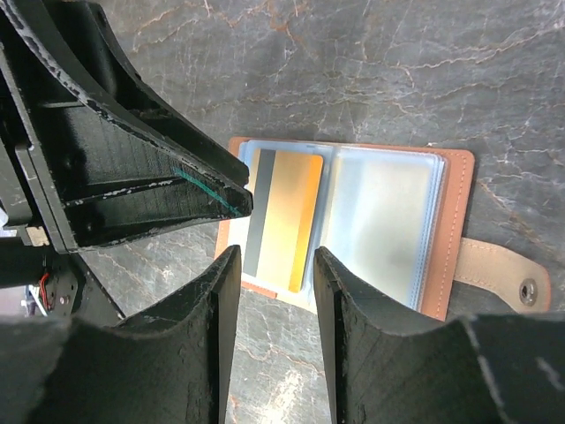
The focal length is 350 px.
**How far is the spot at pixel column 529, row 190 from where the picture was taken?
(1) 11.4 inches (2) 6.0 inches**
2

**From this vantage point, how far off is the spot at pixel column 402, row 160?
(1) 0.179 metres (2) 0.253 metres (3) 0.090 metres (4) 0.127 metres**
1

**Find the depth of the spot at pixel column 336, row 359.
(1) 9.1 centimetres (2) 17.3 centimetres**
1

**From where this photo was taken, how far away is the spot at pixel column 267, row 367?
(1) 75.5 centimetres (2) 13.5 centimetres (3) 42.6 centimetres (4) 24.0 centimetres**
4

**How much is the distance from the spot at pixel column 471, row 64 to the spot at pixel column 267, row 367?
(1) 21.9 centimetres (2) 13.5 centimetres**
1

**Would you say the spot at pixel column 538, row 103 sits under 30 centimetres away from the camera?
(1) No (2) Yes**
2

